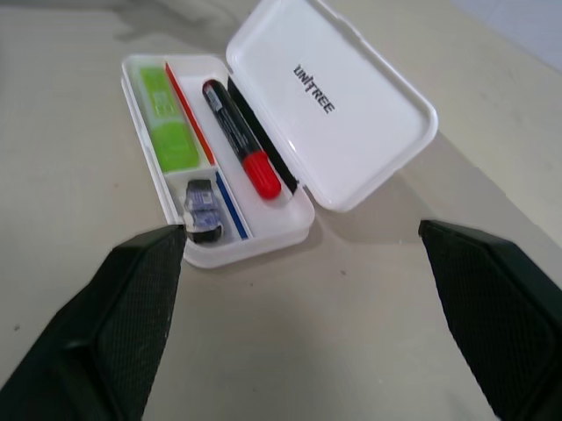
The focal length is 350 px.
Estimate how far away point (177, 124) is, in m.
0.251
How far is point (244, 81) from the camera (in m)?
0.300
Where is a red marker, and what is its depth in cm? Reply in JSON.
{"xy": [234, 138], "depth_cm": 25.7}
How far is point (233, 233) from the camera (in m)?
0.223
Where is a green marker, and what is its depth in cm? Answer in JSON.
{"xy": [163, 117], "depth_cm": 25.2}
